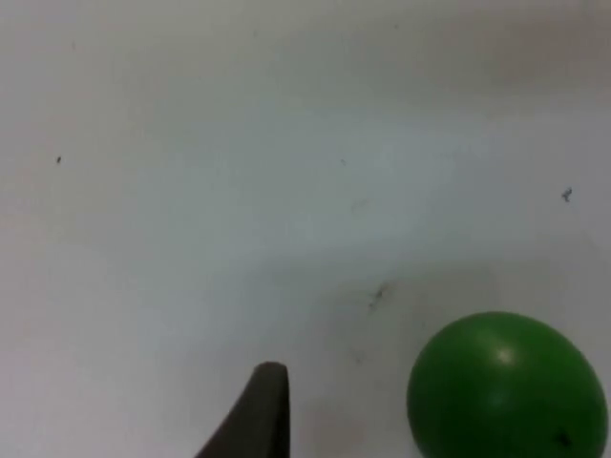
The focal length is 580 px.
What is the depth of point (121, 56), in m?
0.149
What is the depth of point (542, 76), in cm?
16.8
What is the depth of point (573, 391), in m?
0.122
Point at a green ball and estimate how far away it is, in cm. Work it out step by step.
Pixel: (506, 389)
Edge pixels: (409, 385), (600, 385)
Apparent span = 600 − 409 = 191 px
Physical span ≈ 4.1 cm
Distance = focal length × physical span ÷ apparent span = 580 × 4.1 ÷ 191 = 12.5 cm
